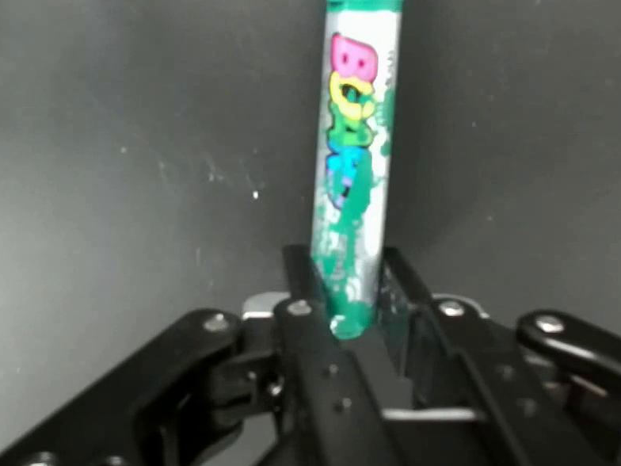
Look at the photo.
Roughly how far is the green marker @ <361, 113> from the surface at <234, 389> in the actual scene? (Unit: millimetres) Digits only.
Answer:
73
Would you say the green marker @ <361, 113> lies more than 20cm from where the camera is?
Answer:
Nope.
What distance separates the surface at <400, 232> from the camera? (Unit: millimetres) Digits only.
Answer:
190
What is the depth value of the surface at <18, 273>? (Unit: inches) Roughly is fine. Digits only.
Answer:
7
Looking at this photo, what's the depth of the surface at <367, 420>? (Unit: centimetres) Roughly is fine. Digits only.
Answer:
9
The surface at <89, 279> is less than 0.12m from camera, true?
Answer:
Nope.
